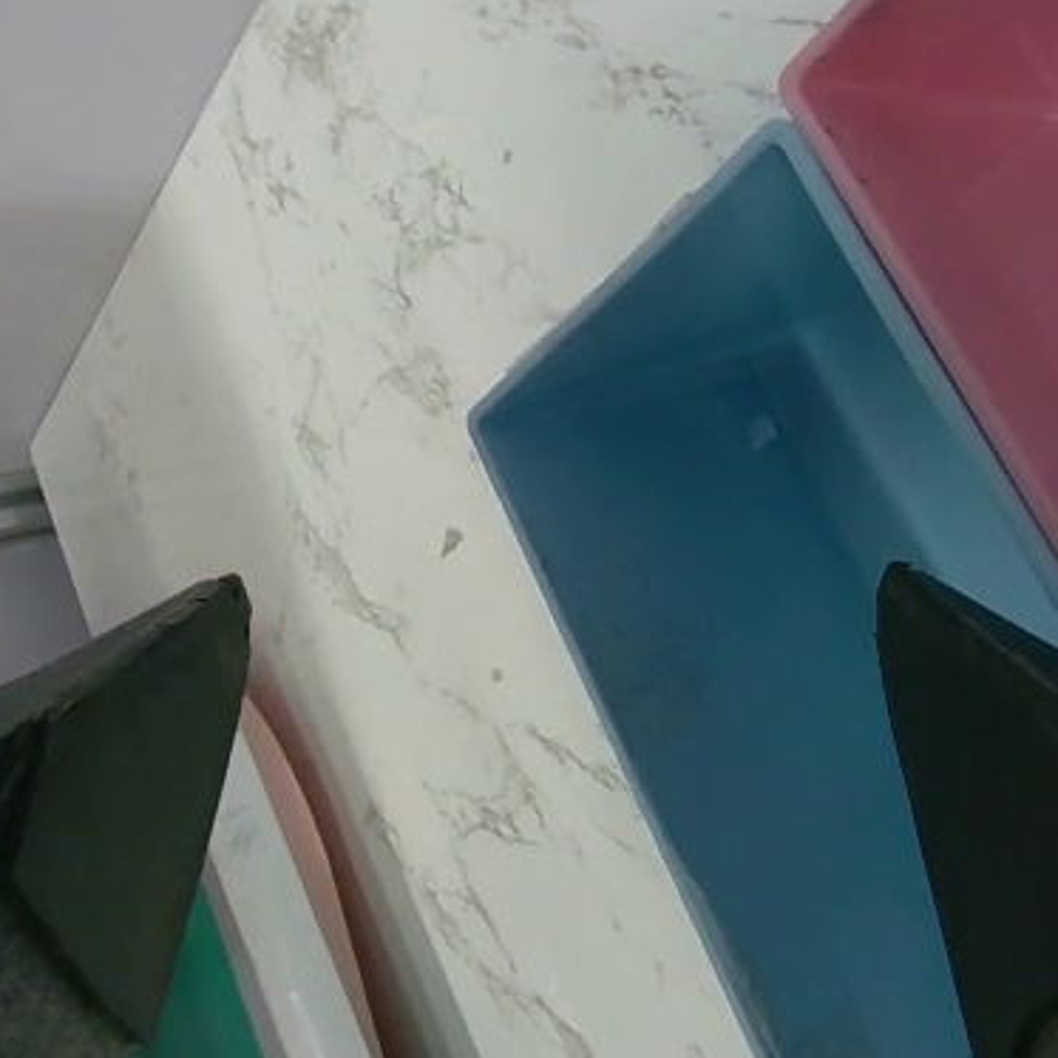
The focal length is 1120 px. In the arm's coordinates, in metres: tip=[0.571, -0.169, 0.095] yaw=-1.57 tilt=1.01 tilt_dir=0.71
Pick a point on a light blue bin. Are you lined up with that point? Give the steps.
Light blue bin: at (738, 435)
Going straight down, the gripper lands at: (875, 500)
Offset right in the picture ≈ -0.022 m
Offset up in the picture ≈ 0.011 m
Picture right, in the arm's axes = (cos(yaw), sin(yaw)) = (cos(-1.57), sin(-1.57)) = (0.001, -1.000)
Picture up, in the arm's axes = (-sin(yaw), cos(yaw)) = (1.000, 0.001)
Move = offset right × picture right + offset up × picture up = -0.022 × (0.001, -1.000) + 0.011 × (1.000, 0.001) = (0.011, 0.022) m
New position = tip + move = (0.571, -0.169) + (0.011, 0.022) = (0.582, -0.147) m
Length of the move = √(0.011² + 0.022²) = 0.025 m
Lined up (within 0.02 m)? 0.025 ≥ 0.02, so no
